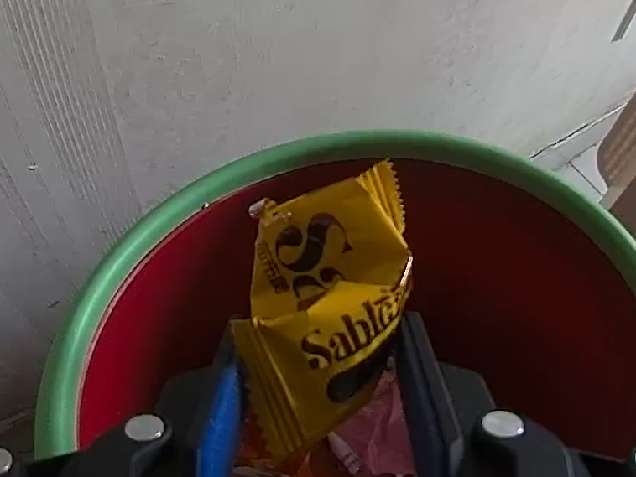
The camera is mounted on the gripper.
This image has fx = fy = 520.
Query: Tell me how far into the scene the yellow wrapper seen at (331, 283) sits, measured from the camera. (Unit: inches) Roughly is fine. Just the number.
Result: 5
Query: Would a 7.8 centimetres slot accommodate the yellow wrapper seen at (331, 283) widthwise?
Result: yes
